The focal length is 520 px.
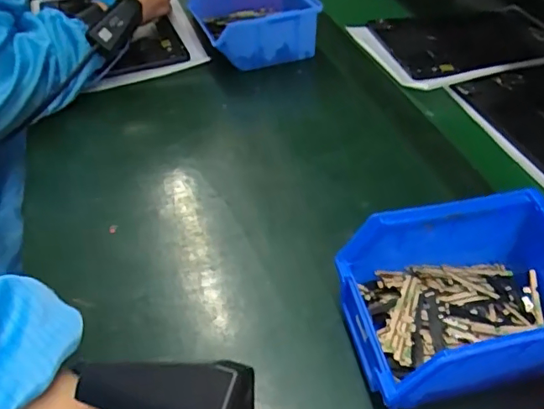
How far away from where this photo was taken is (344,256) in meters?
0.349

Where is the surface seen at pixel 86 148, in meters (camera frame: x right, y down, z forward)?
(-0.182, -0.055, 0.517)

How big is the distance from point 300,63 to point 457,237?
0.347 meters

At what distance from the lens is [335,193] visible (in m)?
0.454

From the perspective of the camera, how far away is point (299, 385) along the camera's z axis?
334mm

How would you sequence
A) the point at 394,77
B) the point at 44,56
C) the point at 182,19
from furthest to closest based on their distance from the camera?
the point at 182,19
the point at 394,77
the point at 44,56

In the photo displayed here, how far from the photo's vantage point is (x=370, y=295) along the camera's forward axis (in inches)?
14.10

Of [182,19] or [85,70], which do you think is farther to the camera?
[182,19]

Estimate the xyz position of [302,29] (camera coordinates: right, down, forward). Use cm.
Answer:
(3.5, -20.0, 59.4)

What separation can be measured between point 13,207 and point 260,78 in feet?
1.081

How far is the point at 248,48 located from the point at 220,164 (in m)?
0.160

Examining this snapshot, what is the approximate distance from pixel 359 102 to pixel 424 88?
86 mm

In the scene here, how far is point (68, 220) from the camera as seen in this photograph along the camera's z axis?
0.436 m

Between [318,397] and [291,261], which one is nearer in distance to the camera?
[318,397]

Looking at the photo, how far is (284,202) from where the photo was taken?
17.86 inches

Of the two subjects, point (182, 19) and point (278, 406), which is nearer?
point (278, 406)

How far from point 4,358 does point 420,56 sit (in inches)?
21.53

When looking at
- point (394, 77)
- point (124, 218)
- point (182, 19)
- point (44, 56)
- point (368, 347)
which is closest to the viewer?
point (368, 347)

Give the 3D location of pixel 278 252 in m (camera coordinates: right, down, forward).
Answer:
(0.005, 0.038, 0.411)

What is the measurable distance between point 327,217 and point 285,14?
0.811 ft

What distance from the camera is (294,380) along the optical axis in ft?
1.100

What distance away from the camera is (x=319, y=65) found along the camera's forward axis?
62.0 centimetres

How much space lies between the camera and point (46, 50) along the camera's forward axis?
506 millimetres
